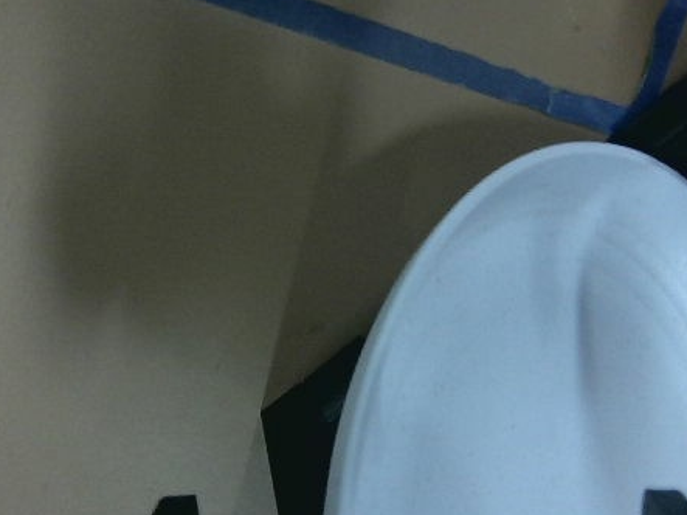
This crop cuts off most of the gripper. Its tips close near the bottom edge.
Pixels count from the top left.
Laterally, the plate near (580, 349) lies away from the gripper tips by 51 mm to the right.
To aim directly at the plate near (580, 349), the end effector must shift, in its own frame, up.
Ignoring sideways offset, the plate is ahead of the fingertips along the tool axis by 51 mm.
